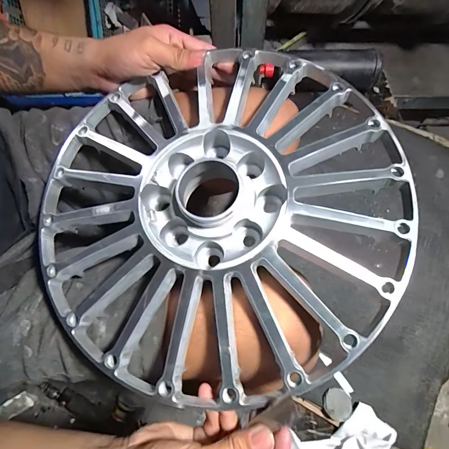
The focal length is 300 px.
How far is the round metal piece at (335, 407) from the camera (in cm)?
50.6
